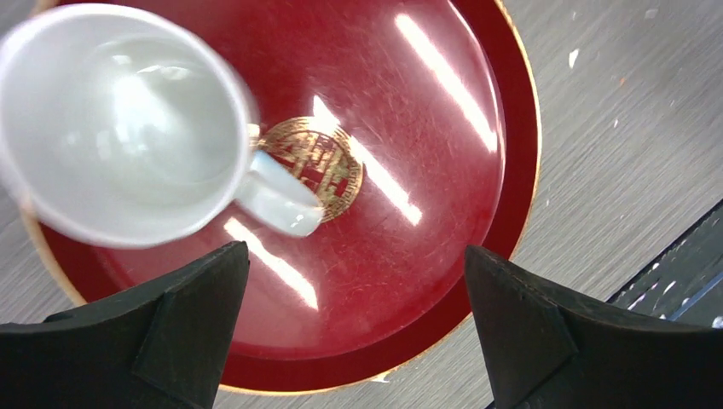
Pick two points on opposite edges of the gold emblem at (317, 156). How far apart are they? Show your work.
Actual span: about 6.6 cm
Opposite edges: (287, 120), (353, 199)
Span in pixels = sqrt((353 - 287)^2 + (199 - 120)^2) = 103 px
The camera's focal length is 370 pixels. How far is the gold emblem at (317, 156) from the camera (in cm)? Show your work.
Distance from the camera = focal length * actual span / span in pixels = 370 * 6.6 / 103 = 23.7 cm
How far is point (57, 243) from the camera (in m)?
0.205
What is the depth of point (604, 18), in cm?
25.3
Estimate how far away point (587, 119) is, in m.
0.271
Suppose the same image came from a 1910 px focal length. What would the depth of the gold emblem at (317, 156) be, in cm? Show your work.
Distance from the camera = focal length * actual span / span in pixels = 1910 * 6.6 / 103 = 122.4 cm
